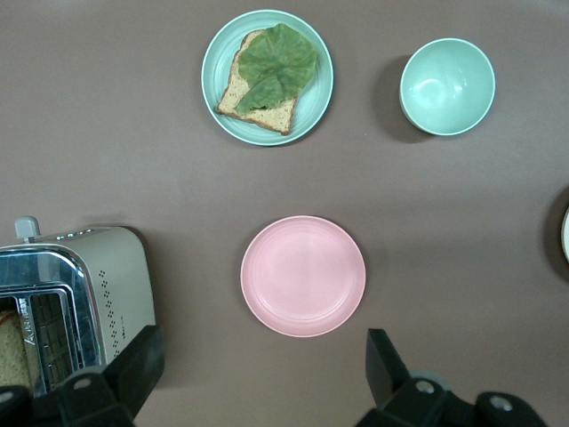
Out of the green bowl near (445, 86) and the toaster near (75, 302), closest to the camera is the toaster.
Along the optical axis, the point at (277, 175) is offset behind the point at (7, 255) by 0.17 m.
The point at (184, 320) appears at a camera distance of 0.58 m.
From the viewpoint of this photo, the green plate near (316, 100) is 0.53 m away.
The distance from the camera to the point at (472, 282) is 0.57 m.
